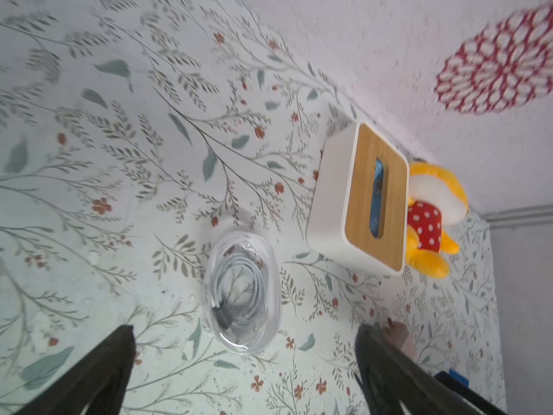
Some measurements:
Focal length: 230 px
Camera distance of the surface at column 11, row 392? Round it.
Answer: Roughly 5 in.
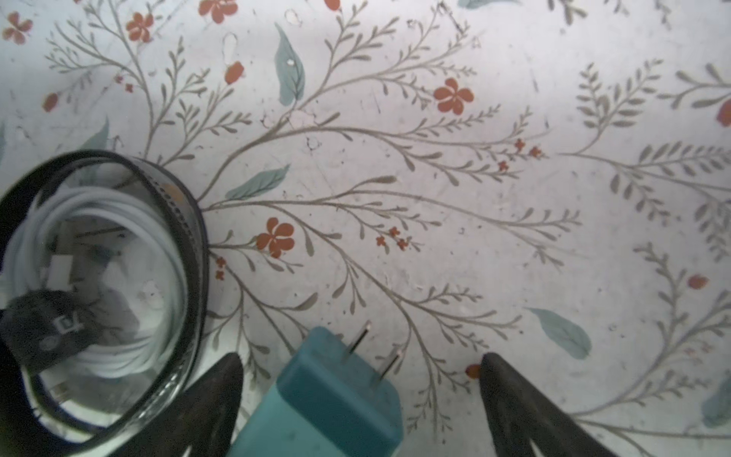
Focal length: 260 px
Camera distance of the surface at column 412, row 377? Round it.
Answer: Roughly 4 in.
